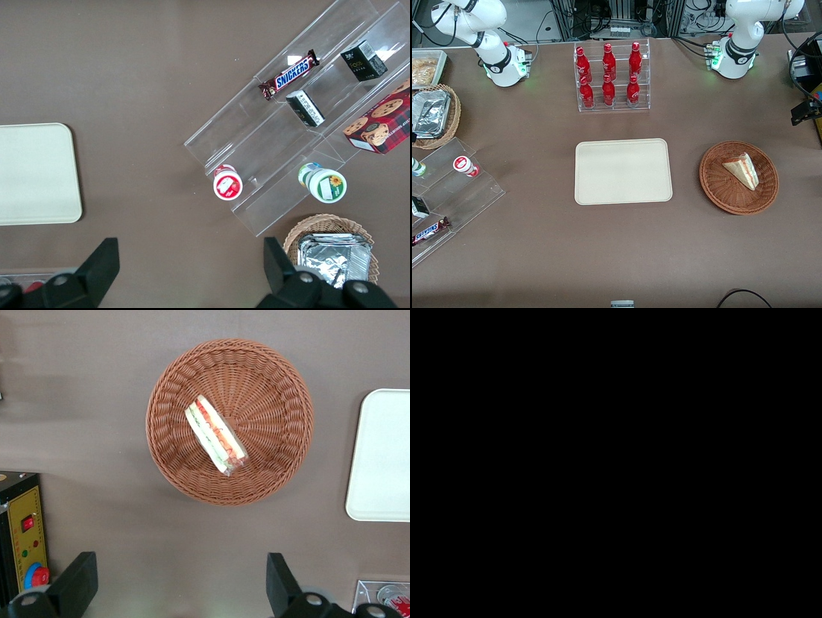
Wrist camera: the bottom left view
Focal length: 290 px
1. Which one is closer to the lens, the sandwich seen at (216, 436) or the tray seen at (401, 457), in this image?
The sandwich.
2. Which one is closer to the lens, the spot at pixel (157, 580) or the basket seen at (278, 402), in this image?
The basket seen at (278, 402).
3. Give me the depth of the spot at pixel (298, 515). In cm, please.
That's 60.3 centimeters.
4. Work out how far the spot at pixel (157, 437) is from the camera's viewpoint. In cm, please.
52.3 centimeters from the camera.
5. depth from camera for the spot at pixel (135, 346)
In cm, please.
Close to 52.6 centimeters.
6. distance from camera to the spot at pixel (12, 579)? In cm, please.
Looks like 51.6 centimeters.
